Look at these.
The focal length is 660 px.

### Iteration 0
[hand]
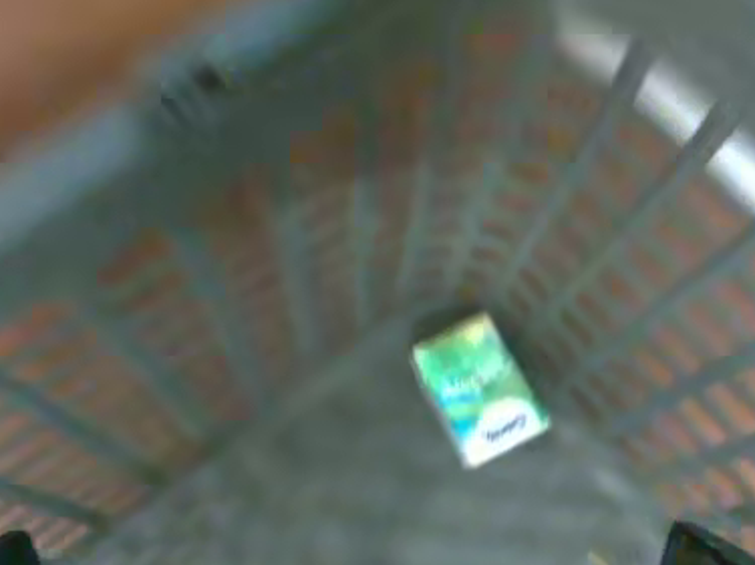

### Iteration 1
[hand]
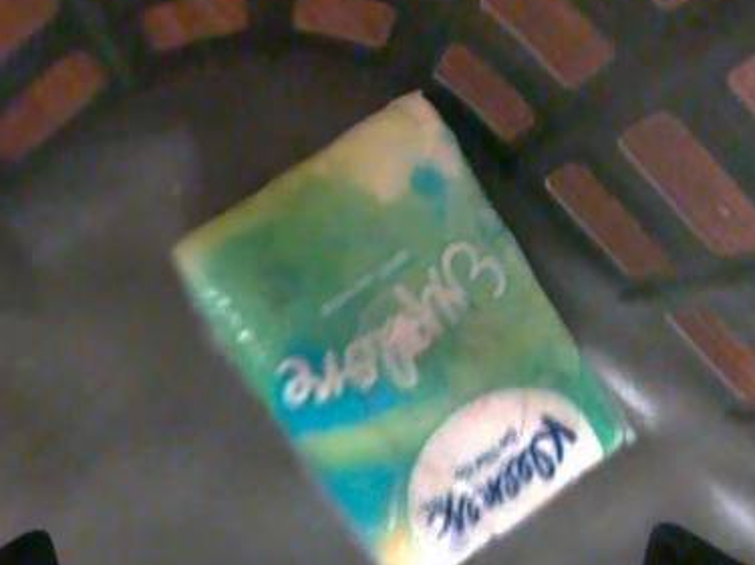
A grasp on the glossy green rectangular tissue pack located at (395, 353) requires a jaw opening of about 5.0 cm.

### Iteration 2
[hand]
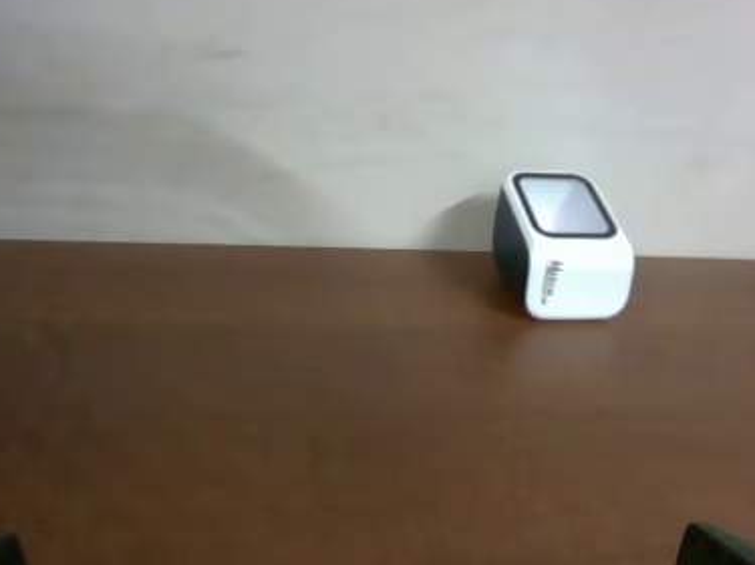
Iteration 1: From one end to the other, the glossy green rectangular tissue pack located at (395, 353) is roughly 7.1 cm.
